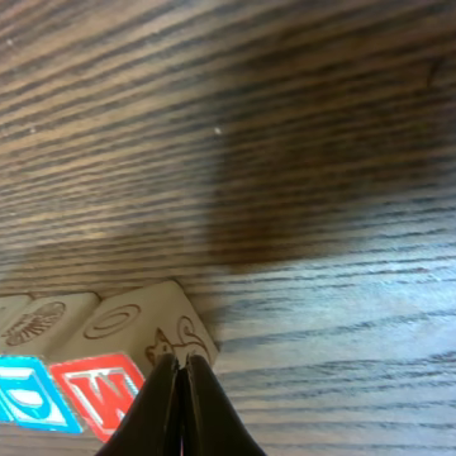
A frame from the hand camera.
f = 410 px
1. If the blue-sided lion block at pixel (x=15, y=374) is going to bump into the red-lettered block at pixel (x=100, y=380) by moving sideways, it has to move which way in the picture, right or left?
right
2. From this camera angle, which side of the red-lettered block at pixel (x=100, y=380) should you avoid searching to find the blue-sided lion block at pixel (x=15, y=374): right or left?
right
